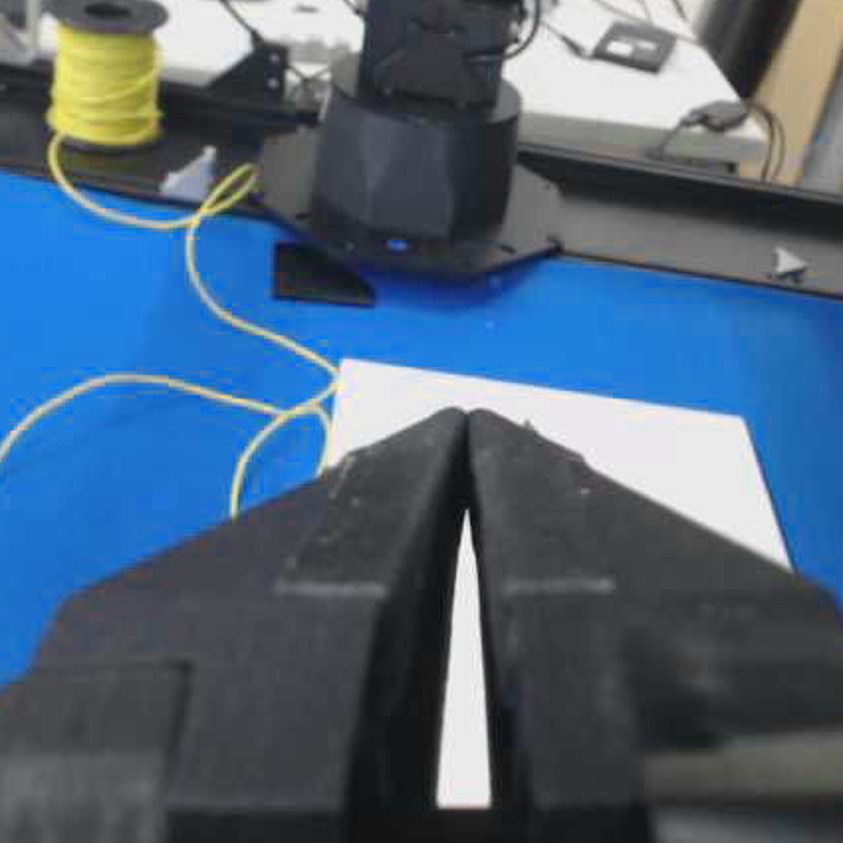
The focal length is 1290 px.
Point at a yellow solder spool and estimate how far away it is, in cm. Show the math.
Location: (108, 60)
Edges: (55, 66), (159, 72)
Size in the image = √((159 − 55)² + (72 − 66)²) = 104 px
Real size ≈ 6.4 cm
Distance from the camera = focal length × real size ÷ size in the image = 1290 × 6.4 ÷ 104 = 79.4 cm
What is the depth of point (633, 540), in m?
0.094
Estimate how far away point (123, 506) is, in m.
0.548
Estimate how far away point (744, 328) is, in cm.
78.5
